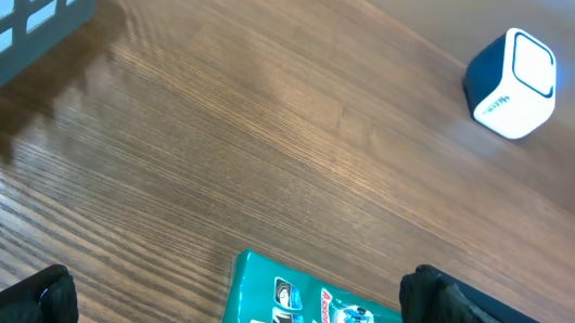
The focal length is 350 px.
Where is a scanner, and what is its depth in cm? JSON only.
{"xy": [513, 85], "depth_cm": 43.7}
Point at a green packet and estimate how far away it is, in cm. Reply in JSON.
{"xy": [319, 315], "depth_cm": 20.3}
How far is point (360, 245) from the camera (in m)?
0.270
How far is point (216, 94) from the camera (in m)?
0.292
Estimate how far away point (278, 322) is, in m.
0.189
